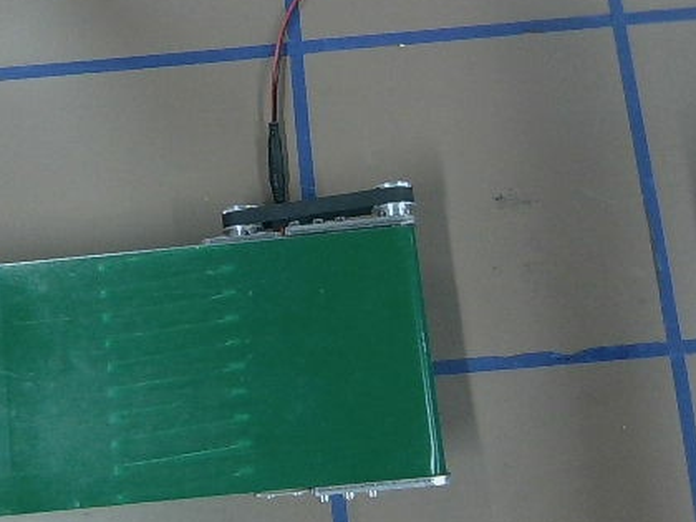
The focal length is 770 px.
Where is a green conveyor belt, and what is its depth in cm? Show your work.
Pixel: (242, 367)
Edges: (61, 261), (83, 505)
Span in pixels = √((83 − 61)² + (505 − 261)²) = 245 px
True span ≈ 14.2 cm
Depth = focal length × true span ÷ span in pixels = 770 × 14.2 ÷ 245 = 44.6 cm
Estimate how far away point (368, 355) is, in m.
0.446
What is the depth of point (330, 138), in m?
0.536
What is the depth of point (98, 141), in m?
0.538
